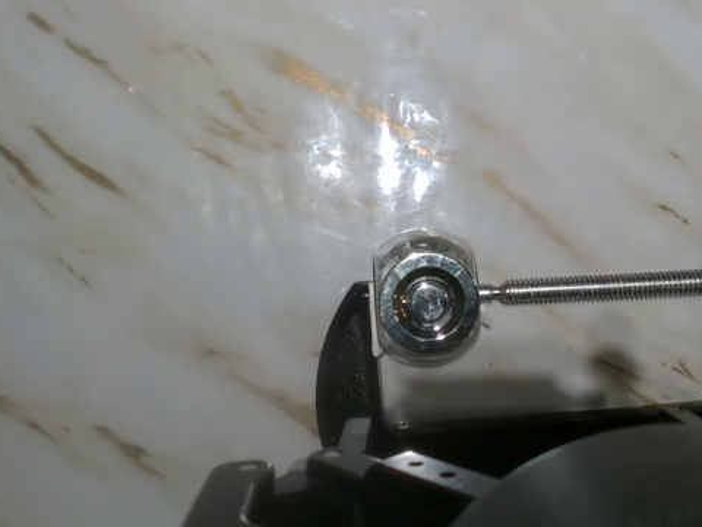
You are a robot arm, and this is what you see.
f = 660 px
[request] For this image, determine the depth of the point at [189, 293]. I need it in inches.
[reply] Roughly 17.1in.
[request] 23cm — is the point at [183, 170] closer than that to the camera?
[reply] No.
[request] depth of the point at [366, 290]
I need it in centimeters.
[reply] Maybe 40.7cm.
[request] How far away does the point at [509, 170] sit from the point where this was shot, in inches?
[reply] It's about 16.4in away.
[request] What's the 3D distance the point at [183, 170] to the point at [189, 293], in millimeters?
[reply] About 79mm apart.
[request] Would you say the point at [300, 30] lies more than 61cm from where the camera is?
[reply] No.
